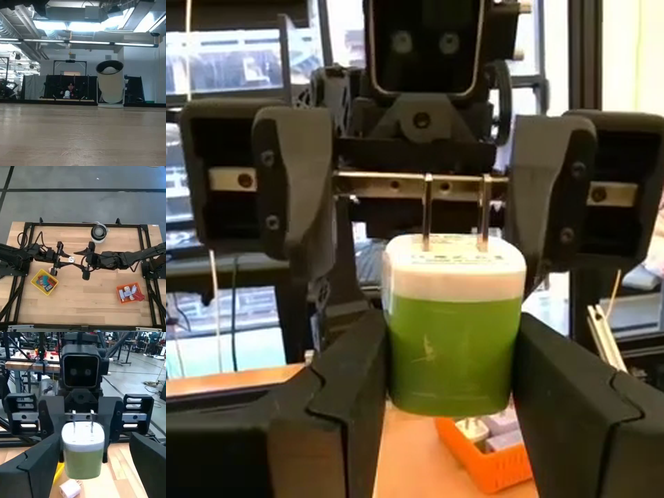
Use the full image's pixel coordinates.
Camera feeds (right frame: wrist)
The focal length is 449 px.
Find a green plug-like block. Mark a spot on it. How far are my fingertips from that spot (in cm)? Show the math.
Where the fingertips would meet: pixel (446, 331), depth ≈ 11.0 cm
Green plug-like block: pixel (453, 332), depth ≈ 9.3 cm
Ahead = object depth - fingertip depth = 9.3 - 11.0 = -1.7 cm
Right of the fingertips ≈ 0.0 cm
Down from the fingertips ≈ -0.3 cm
Distance = √(ahead² + right² + down²) = √((-1.7)² + 0.0² + (-0.3)²) = 1.7 cm
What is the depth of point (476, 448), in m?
0.453
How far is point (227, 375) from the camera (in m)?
0.758
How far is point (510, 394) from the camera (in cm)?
9.8
